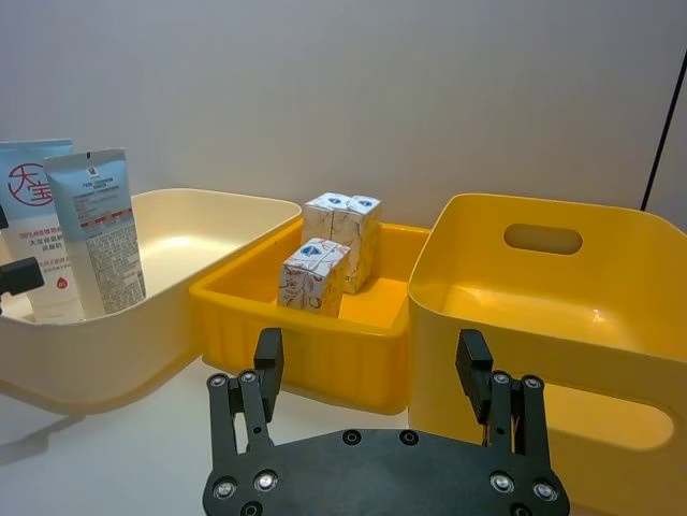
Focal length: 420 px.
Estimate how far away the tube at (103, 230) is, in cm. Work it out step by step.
True size ≈ 5.7 cm
Edge pixels: (64, 239), (134, 223)
Apparent size = √((134 - 64)² + (239 - 223)²) = 72 px
Depth = focal length · true size / apparent size = 420 · 5.7 / 72 = 33.2 cm
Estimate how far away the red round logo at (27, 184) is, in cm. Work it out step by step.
True size ≈ 3.7 cm
Edge pixels: (21, 164), (35, 206)
Apparent size = √((35 - 21)² + (206 - 164)²) = 44 px
Depth = focal length · true size / apparent size = 420 · 3.7 / 44 = 35.3 cm
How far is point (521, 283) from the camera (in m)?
0.48
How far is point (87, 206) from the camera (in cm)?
32.3
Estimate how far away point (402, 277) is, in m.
0.52
